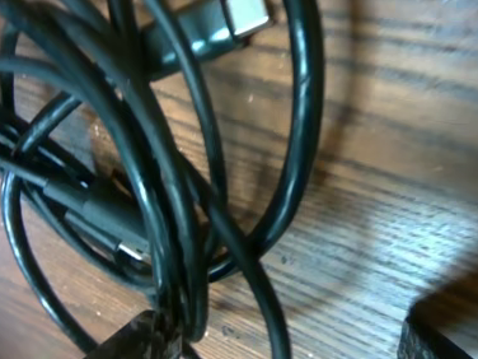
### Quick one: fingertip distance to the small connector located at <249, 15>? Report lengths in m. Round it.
0.07

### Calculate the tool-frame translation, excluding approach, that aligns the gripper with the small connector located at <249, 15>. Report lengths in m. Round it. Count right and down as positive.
-0.01, -0.07

